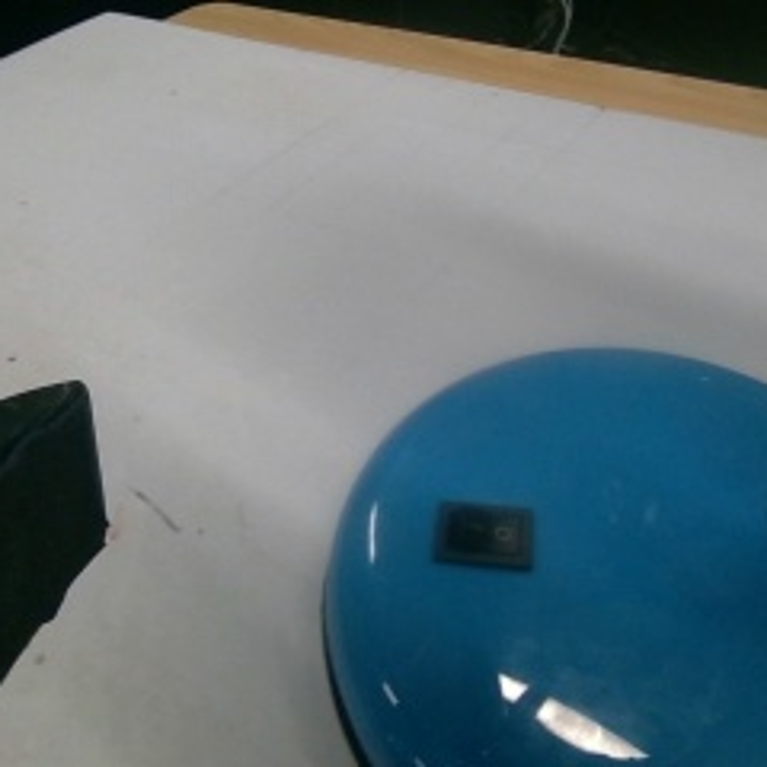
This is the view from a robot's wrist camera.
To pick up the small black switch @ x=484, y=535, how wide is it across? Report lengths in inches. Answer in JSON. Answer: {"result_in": 0.5}
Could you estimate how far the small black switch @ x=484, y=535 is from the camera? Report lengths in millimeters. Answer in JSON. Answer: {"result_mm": 153}
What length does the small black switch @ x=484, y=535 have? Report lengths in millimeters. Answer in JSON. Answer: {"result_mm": 20}
